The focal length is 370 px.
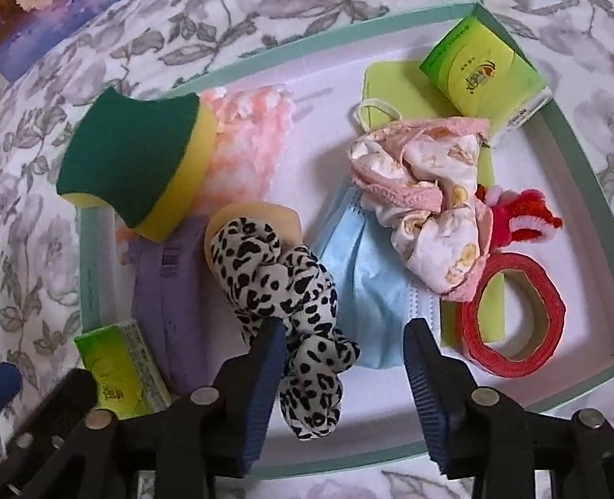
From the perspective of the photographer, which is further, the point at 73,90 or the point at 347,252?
the point at 73,90

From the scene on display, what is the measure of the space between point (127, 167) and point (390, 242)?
0.441 ft

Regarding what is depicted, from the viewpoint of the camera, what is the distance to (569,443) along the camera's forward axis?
0.06 metres

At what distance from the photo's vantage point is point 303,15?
24.6cm

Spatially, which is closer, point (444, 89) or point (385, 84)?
point (444, 89)

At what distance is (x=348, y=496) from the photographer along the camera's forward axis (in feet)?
0.51

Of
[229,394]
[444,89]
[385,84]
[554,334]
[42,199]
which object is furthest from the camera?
[42,199]

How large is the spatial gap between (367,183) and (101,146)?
15.0 cm

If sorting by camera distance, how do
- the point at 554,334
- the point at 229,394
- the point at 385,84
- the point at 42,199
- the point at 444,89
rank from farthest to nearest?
the point at 42,199, the point at 385,84, the point at 444,89, the point at 554,334, the point at 229,394

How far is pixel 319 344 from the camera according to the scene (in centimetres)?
13.6

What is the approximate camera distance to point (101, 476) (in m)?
0.05

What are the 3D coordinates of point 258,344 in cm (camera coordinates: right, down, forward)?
(-1.4, 2.7, 10.2)

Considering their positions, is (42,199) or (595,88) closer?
(595,88)

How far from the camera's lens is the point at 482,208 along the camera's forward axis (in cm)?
13.0

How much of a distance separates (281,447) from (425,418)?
0.11 m

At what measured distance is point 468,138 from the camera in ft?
0.46

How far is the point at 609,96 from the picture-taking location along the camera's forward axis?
0.547 ft

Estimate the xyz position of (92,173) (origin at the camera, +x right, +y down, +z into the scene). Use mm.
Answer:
(-120, -40, 176)

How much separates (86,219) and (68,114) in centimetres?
17.5

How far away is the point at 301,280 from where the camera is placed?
133 millimetres

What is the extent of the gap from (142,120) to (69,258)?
0.14m

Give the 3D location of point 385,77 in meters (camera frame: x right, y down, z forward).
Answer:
(0.048, -0.107, 0.206)

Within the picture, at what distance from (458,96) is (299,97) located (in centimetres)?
10.0
